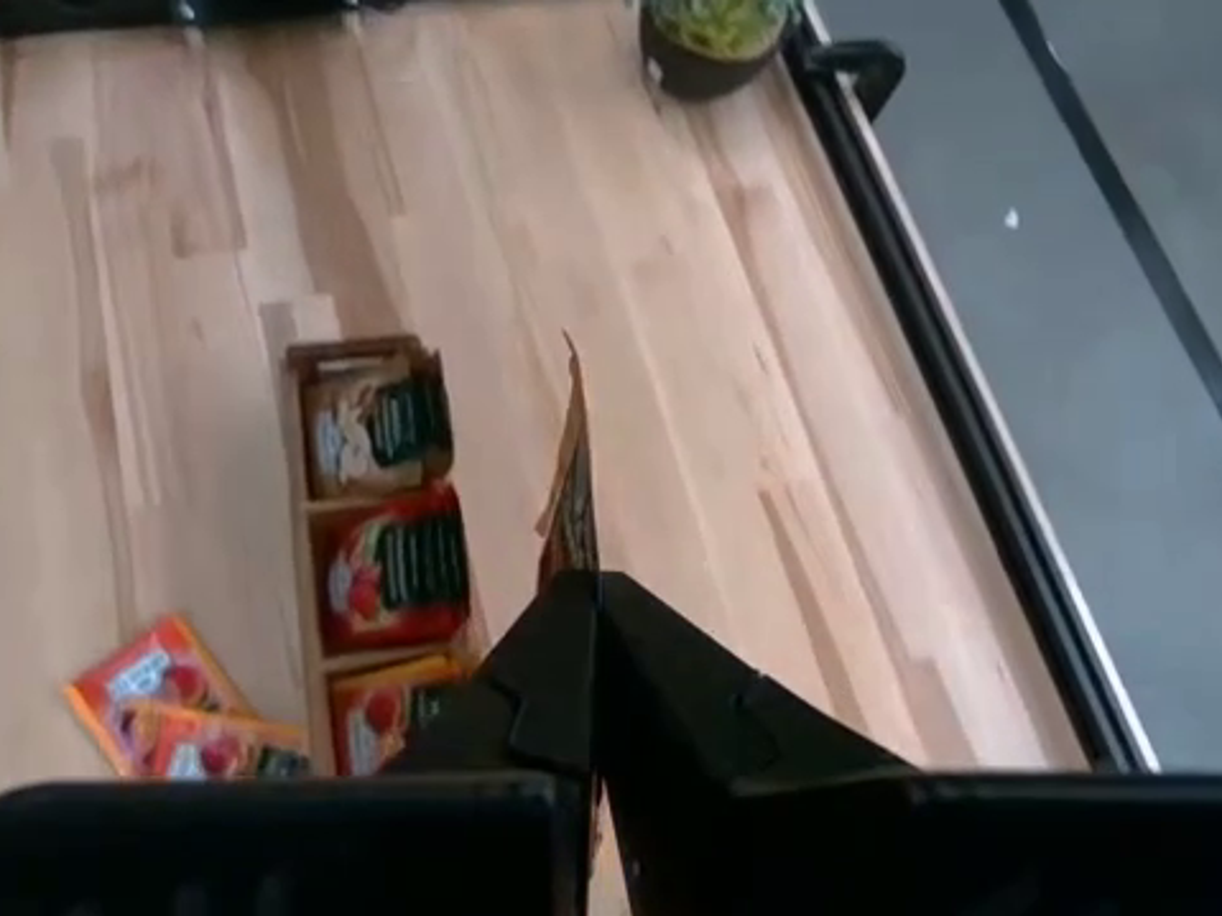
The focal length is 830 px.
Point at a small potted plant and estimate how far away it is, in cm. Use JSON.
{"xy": [707, 39], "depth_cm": 52.8}
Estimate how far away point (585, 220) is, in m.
0.545
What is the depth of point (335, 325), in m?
0.497
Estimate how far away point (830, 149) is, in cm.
58.9
